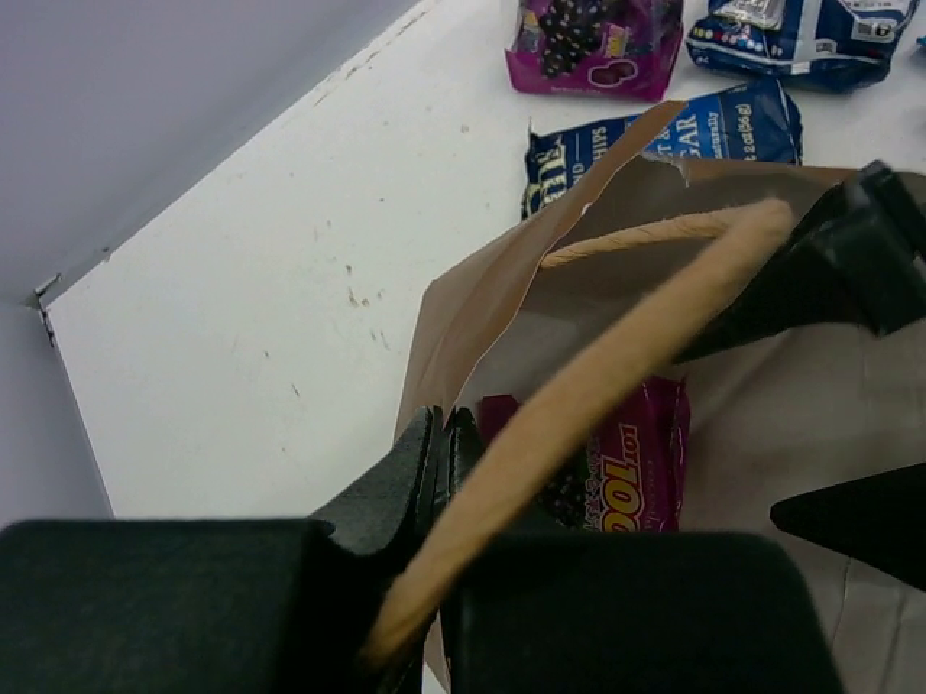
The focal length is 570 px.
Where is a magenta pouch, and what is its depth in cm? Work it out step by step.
Pixel: (576, 46)
Endpoints: (508, 50), (677, 50)
Apparent size = 677 − 508 = 169 px
True size ≈ 13.2 cm
Distance = focal length × true size ÷ apparent size = 570 × 13.2 ÷ 169 = 44.5 cm
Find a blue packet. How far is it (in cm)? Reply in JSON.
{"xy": [821, 44], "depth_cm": 38.2}
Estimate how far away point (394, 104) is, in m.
0.538
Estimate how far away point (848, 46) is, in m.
0.374
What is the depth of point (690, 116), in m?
0.405
